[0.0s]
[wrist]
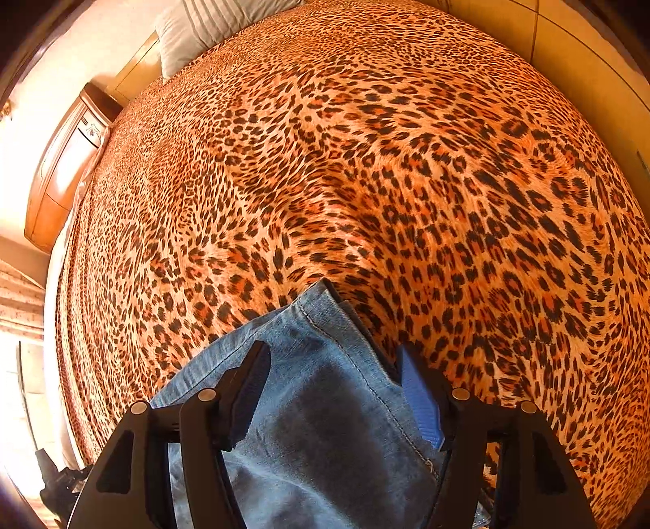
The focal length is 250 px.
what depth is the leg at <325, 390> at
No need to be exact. Approximately 13 cm.
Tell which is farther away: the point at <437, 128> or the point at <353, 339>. I think the point at <437, 128>.
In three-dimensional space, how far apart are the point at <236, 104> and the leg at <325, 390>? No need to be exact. ~32 cm
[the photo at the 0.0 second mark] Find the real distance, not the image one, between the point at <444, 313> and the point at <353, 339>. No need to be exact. That's roughly 5 cm.
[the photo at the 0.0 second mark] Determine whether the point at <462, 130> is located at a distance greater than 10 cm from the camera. yes
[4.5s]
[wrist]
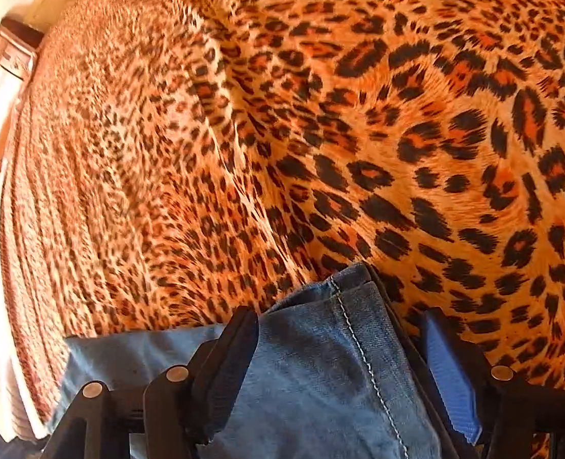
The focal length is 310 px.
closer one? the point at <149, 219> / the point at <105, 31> Pretty sure it's the point at <149, 219>.
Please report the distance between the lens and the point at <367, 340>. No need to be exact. It's about 12 cm away.
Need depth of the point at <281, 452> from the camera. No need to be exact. Looks like 13 cm.
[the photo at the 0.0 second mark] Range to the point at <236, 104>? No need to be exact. The depth is 24 cm.
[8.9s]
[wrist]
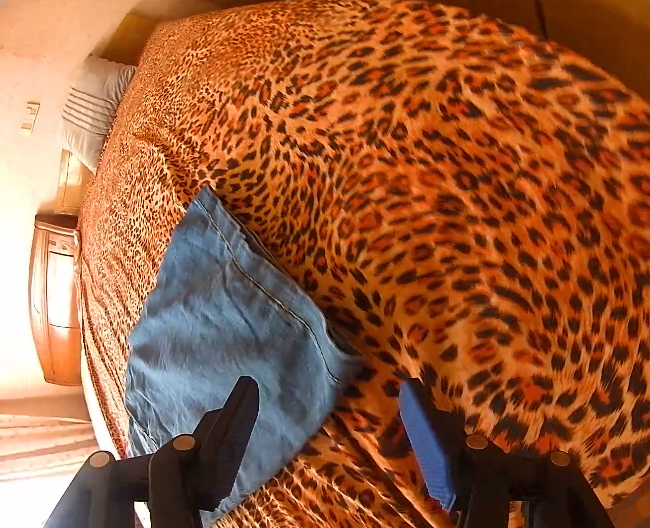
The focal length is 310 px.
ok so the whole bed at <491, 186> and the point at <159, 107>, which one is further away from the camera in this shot The point at <159, 107> is deeper.
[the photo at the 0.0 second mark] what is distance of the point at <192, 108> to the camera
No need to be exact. Maybe 29 cm.
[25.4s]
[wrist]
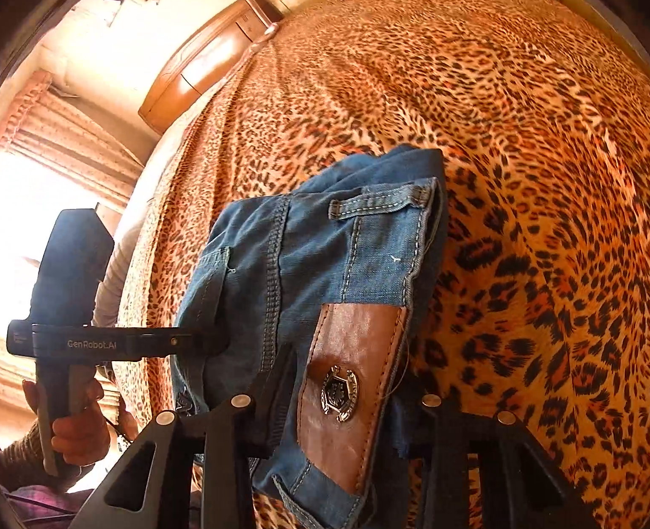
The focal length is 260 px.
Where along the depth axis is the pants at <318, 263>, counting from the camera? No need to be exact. The depth is 15 cm.
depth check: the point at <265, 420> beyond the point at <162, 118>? no
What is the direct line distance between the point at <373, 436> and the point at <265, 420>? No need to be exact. About 4 cm.
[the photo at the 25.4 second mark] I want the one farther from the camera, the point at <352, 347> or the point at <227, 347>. The more distant is the point at <227, 347>.
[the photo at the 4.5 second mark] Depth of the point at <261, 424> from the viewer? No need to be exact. Estimated at 14 cm.
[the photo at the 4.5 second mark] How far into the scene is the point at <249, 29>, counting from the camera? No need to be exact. Looks like 19 cm.
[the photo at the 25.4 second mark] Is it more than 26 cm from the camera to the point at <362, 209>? no
